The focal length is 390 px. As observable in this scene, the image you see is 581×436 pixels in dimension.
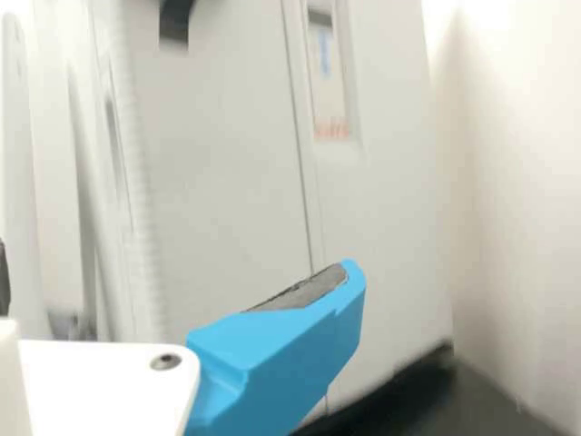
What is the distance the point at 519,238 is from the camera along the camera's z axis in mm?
367

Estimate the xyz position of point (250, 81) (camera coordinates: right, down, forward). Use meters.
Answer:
(-0.028, -0.087, 0.253)

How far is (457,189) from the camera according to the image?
415mm

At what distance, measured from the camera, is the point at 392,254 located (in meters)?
0.326

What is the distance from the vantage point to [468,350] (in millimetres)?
427

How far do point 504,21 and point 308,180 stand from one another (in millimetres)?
243

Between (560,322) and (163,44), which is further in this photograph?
(560,322)

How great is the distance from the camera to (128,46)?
215 mm

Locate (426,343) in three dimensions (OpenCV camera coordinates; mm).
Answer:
(117, 112, 354)

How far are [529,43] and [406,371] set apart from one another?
0.298 meters

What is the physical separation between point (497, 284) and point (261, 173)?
275mm

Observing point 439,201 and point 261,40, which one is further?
point 439,201

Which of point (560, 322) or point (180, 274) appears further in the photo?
point (560, 322)

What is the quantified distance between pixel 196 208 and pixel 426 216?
0.214 m

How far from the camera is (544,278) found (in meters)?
0.352

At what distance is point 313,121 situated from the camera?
28.1 cm

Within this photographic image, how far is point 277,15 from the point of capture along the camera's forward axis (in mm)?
267

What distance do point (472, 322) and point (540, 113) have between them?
21.5cm

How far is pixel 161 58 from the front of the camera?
8.79 inches

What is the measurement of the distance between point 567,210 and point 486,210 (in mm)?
73

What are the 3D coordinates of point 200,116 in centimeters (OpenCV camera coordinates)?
(-5.5, -6.0, 23.4)
